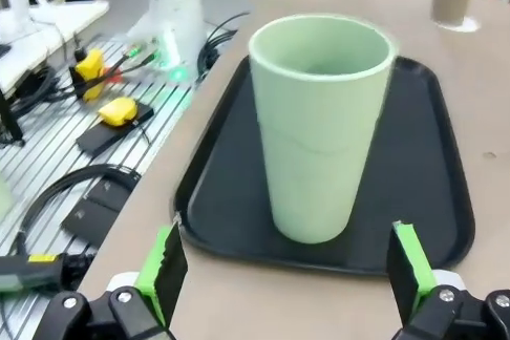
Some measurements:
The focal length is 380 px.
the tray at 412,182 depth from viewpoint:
34 cm
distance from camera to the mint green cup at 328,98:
20 cm
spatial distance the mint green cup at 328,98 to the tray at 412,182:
19 cm
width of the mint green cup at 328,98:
7 cm
